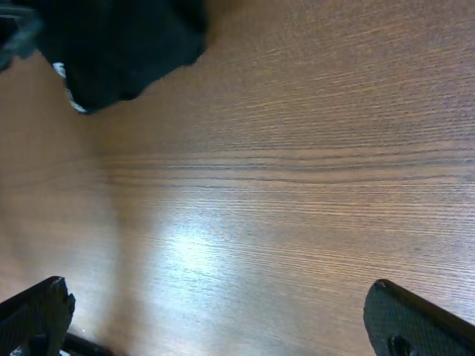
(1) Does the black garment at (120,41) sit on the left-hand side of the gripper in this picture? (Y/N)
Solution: Y.
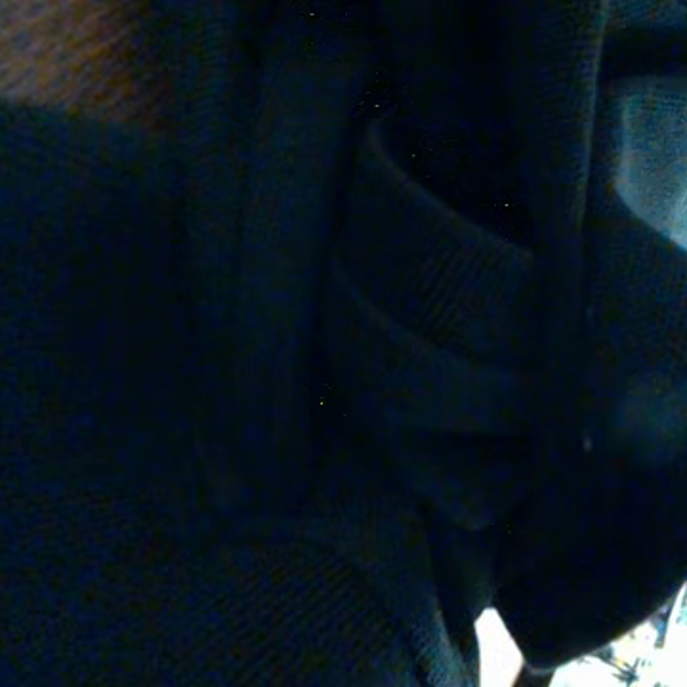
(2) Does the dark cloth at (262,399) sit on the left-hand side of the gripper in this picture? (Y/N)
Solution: Y.
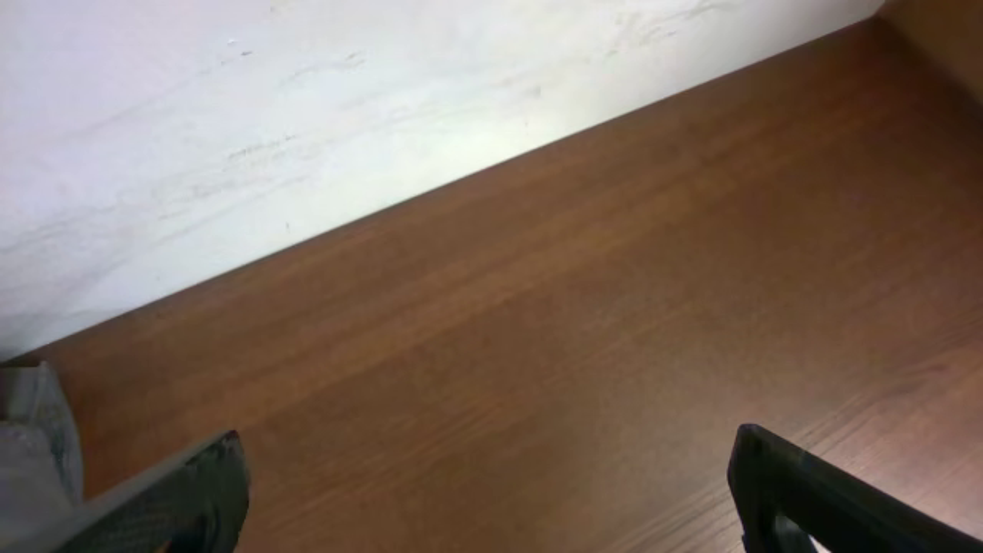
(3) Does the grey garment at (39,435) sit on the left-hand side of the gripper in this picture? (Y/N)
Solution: Y.
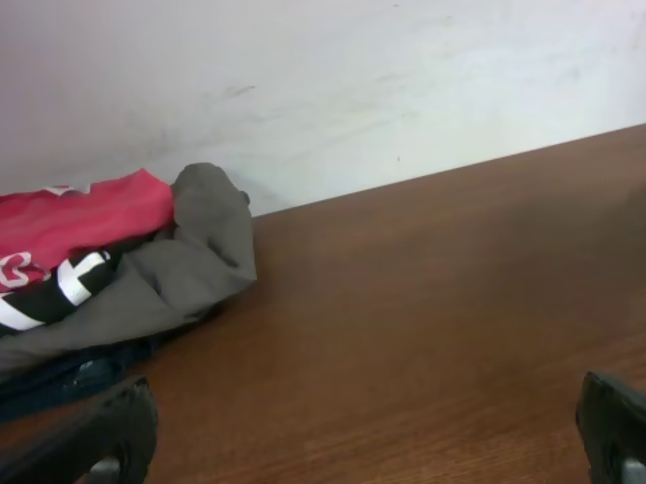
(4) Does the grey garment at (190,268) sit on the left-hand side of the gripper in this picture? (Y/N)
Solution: Y.
